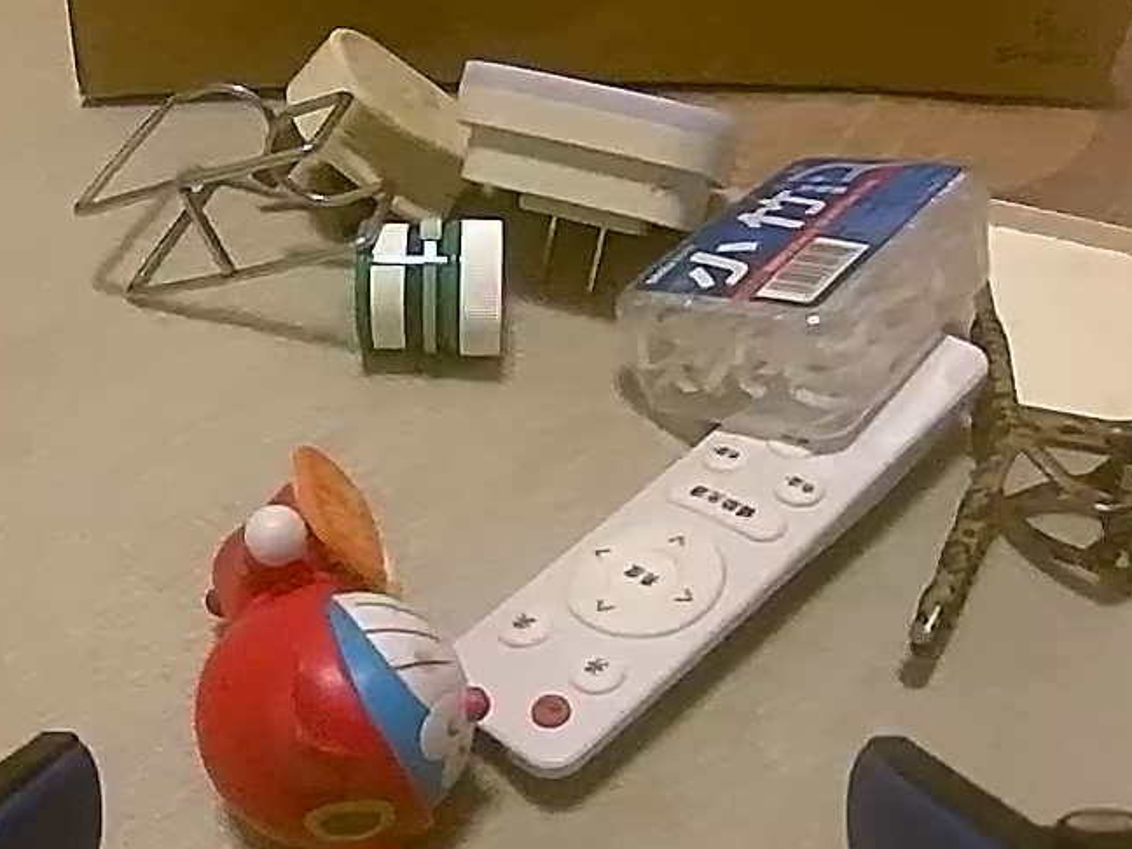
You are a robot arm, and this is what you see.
**Question:** Does the green-striped white roll measure less than 2 in from side to side?
**Answer:** Yes

**Question:** How much distance separates the camera from the green-striped white roll? (in inches) No need to be exact.
**Answer:** 11 in

